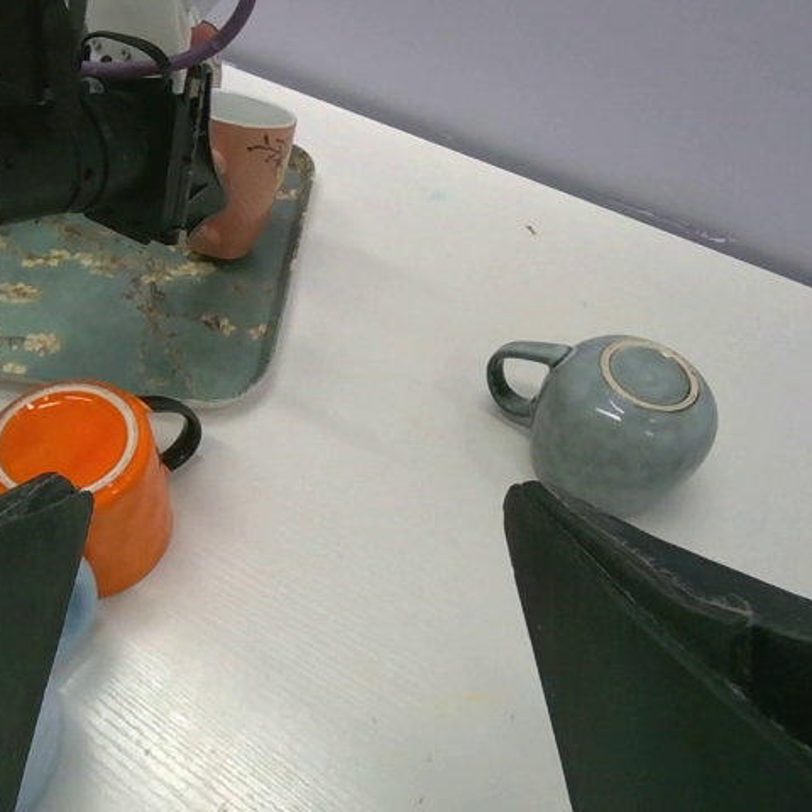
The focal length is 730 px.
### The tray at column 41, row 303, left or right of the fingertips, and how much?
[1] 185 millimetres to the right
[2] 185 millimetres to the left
2

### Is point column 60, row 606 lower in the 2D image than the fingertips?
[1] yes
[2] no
1

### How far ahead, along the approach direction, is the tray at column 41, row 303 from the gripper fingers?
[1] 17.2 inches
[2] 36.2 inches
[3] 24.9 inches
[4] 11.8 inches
4

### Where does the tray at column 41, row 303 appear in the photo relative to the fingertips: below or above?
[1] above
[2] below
1

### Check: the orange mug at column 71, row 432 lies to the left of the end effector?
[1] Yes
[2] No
1

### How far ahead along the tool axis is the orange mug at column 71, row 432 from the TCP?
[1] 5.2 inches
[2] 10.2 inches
1

